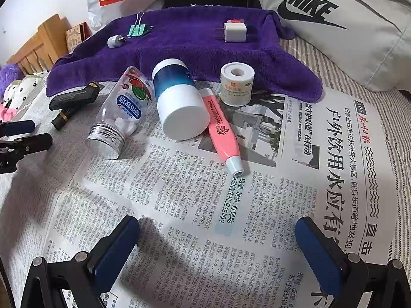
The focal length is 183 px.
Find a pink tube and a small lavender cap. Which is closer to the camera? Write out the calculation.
Pink tube: at (221, 129), depth ≈ 13.0 cm
Small lavender cap: at (114, 41), depth ≈ 21.9 cm
Comparison: 13.0 < 21.9
Answer: pink tube
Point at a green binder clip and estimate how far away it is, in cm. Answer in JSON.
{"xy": [136, 30], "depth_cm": 24.2}
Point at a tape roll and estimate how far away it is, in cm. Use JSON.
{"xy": [237, 83], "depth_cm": 13.5}
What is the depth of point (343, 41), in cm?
16.6
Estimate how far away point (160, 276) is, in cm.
8.9
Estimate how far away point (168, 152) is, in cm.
13.5
